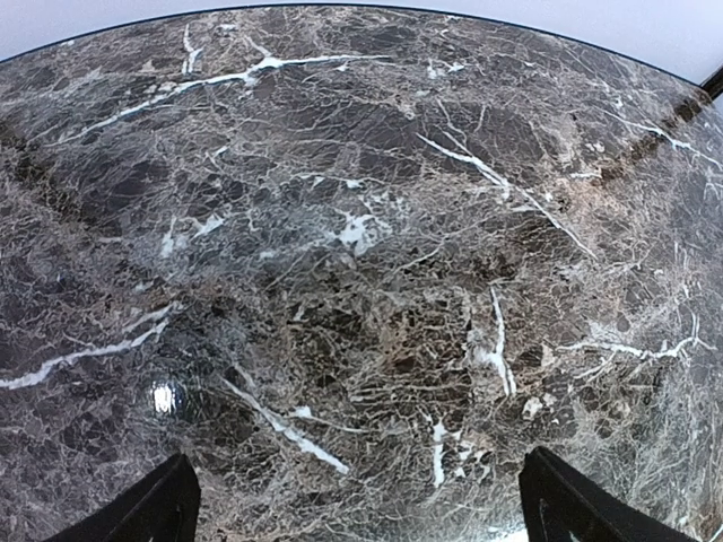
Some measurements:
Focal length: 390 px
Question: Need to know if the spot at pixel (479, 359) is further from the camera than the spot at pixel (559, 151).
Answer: No.

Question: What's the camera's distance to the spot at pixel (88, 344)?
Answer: Approximately 19.2 cm.

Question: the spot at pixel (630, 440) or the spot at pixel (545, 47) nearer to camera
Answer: The spot at pixel (630, 440).

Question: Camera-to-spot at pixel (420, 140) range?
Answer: Approximately 27.1 cm.

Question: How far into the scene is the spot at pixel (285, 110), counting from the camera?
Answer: Approximately 26.2 cm.

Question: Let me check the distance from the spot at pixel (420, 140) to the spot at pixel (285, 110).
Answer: Approximately 10.2 cm.

